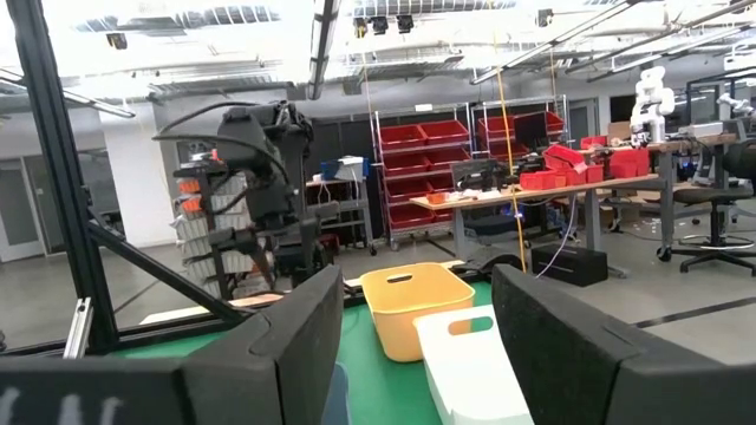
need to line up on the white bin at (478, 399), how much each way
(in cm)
right: 9.1 cm, down: 25.7 cm
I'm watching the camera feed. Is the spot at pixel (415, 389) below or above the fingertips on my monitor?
below
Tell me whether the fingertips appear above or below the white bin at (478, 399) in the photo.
above
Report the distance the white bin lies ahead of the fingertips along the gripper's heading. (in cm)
20.3 cm
